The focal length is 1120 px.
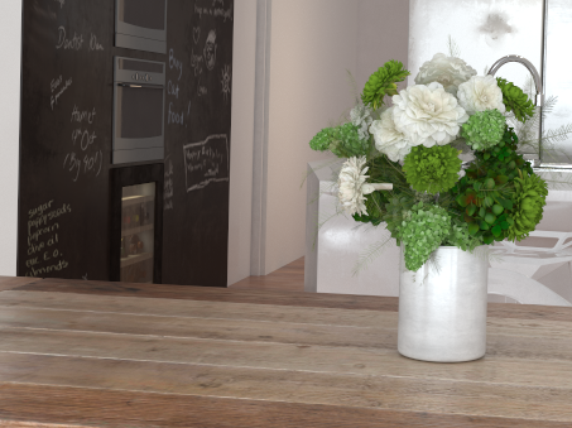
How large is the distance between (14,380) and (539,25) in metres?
4.04

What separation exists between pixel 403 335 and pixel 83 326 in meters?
0.54

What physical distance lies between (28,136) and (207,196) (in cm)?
205

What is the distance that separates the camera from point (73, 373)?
1.54 m

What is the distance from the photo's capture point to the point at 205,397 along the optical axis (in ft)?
4.64

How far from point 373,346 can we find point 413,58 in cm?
368

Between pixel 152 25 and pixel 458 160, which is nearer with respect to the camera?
pixel 458 160

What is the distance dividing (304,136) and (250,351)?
21.7ft

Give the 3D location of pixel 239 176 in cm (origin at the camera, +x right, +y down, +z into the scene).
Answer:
(-29, -24, 702)

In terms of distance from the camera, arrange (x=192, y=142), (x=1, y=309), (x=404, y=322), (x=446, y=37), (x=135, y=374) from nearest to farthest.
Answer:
1. (x=135, y=374)
2. (x=404, y=322)
3. (x=1, y=309)
4. (x=446, y=37)
5. (x=192, y=142)

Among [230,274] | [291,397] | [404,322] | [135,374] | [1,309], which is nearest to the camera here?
[291,397]

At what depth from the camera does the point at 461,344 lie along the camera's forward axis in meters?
1.60

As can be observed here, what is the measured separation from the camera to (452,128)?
1.53 meters

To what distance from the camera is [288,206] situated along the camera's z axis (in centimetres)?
787

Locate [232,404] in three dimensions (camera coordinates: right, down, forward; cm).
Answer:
(-6, 23, 138)

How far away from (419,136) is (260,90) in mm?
5771

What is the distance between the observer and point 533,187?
158 cm

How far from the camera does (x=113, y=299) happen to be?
2.10 metres

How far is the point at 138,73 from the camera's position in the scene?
5.09 meters

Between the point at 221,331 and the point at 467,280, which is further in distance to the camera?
the point at 221,331

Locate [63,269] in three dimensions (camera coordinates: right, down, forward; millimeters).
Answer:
(-861, 212, 4516)

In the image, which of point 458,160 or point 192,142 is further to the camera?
point 192,142

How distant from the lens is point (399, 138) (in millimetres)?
1554
